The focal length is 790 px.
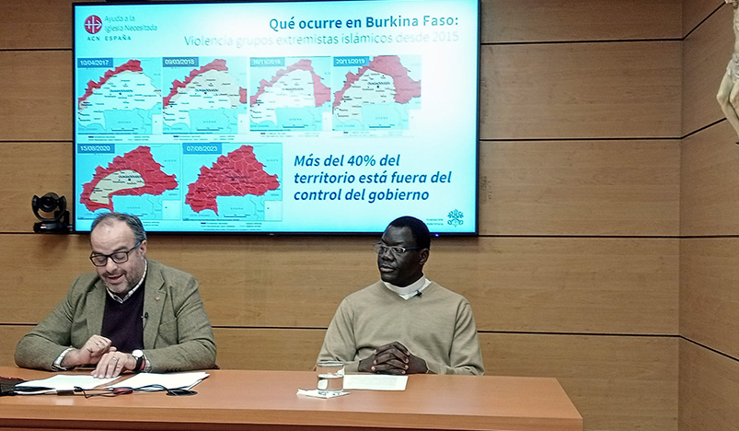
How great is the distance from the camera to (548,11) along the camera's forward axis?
4223 mm

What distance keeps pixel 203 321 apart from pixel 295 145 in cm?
132

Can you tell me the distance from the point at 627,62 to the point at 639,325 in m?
1.38

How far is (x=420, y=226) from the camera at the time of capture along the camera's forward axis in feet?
11.3

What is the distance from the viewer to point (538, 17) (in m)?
4.23

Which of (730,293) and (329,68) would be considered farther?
(329,68)

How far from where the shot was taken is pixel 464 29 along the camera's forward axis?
420cm

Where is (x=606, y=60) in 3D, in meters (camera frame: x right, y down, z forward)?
(1.25, -0.81, 4.18)

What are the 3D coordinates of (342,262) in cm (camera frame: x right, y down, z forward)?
(-14, 25, 430)

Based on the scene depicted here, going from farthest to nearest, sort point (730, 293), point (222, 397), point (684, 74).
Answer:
point (684, 74)
point (730, 293)
point (222, 397)

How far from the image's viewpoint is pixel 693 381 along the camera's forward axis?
390cm

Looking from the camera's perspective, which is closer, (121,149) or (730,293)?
(730,293)

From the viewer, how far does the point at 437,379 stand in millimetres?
2810

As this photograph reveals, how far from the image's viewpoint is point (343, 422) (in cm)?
227

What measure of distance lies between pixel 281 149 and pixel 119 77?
0.98 m

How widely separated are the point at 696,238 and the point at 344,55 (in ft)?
6.63

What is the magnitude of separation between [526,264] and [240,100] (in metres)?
1.77

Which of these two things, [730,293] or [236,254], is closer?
[730,293]

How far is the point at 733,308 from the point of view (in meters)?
3.38

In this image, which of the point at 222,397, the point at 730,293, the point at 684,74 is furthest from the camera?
the point at 684,74

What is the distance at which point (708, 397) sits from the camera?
3.67 meters

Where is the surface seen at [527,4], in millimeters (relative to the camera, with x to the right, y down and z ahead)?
(841, -1122, 4236)

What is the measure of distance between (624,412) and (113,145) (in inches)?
122
